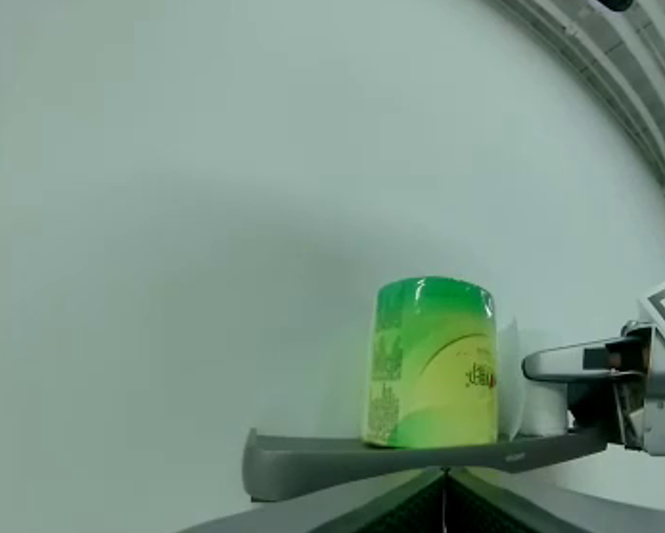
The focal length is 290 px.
Please tell me whether pixel (x=650, y=231) or pixel (x=317, y=520) is farther from the camera. Answer: pixel (x=650, y=231)
Compute the depth of pixel (x=265, y=257) in camera coordinates. Answer in cm. Round it. Answer: 24 cm
Estimate the distance between the camera and pixel (x=445, y=510). Answer in cm. Round it. Answer: 8 cm
in the picture how much farther away pixel (x=411, y=204) is than pixel (x=349, y=503)
Answer in cm. Round it. Answer: 23 cm
Please estimate how far pixel (x=572, y=121) lies from pixel (x=349, y=503). Answer in cm. Round it. Answer: 104 cm
